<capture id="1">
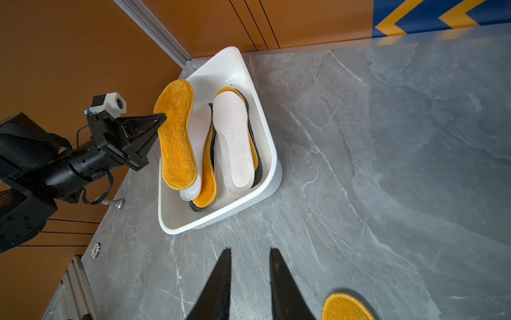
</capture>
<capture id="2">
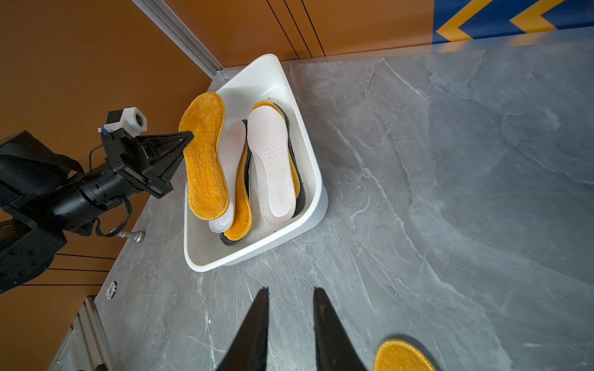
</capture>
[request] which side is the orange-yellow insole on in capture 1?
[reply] Left.
